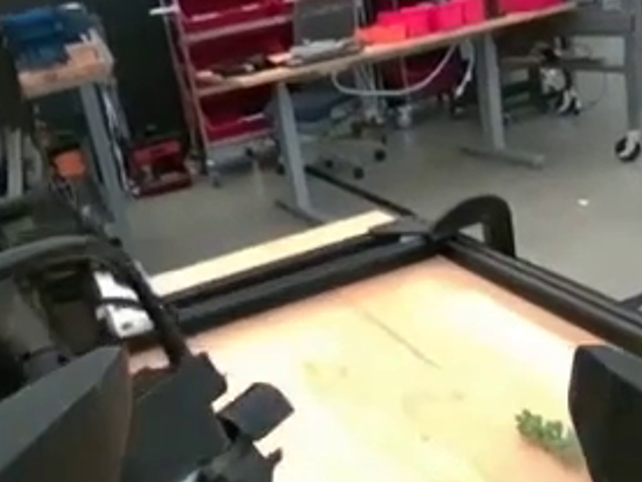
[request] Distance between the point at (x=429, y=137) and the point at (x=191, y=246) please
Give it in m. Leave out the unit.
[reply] 1.65
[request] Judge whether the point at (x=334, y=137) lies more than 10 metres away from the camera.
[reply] no
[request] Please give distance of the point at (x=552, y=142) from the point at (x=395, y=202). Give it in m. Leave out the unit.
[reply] 1.00
